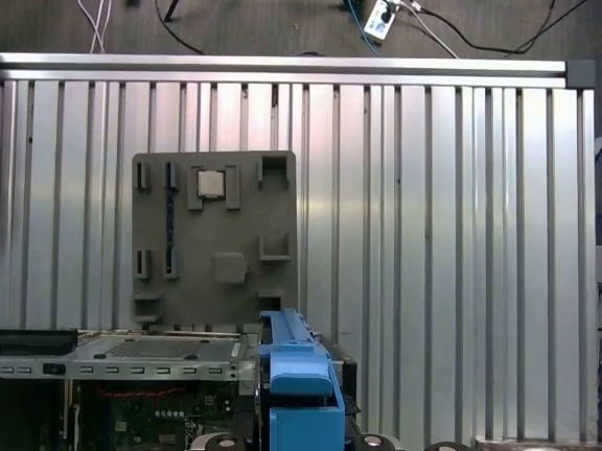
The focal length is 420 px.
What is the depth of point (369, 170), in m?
0.538
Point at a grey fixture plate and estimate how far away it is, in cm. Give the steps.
Pixel: (216, 240)
Edge pixels: (213, 152), (213, 329)
Size in pixels = 329 - 152 = 177 px
Physical size ≈ 22.3 cm
Depth = focal length · physical size / size in pixels = 420 · 22.3 / 177 = 52.9 cm
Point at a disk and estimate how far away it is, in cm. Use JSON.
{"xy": [299, 419], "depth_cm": 11.6}
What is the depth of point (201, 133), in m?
0.538
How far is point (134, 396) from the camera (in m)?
0.500
